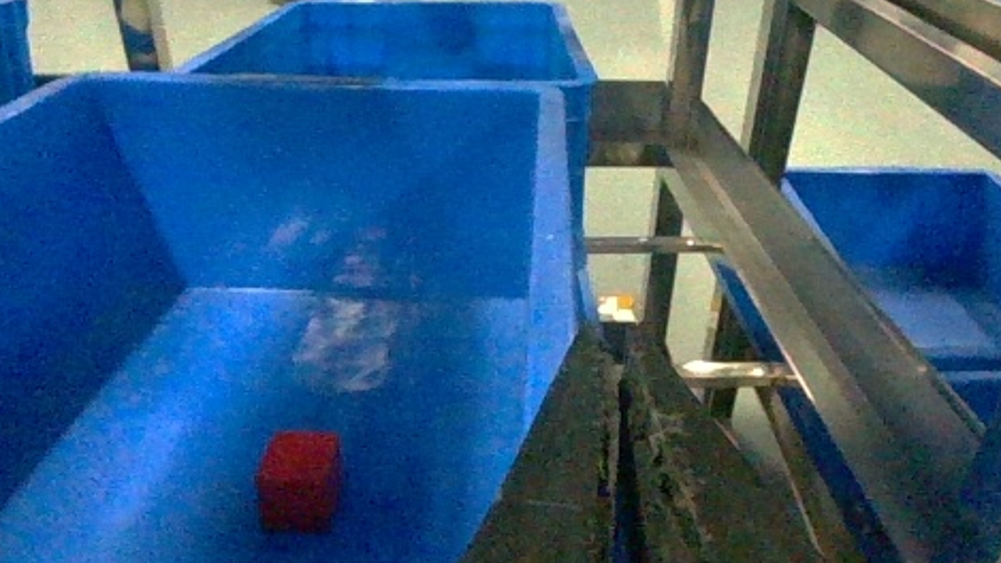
1. Which way does the red magnetic block at (297, 476) need to move, left or right, to be horizontally centred in the photo?
[A] right
[B] left
[A]
2. To place the crate at (340, 235) at the horizontal centre of the image, should we move it left or right?
[A] left
[B] right
[B]
3. The crate at (340, 235) stays where it is. Does the red magnetic block at (297, 476) need to move up or down in the image to get there?
[A] up
[B] down
[A]
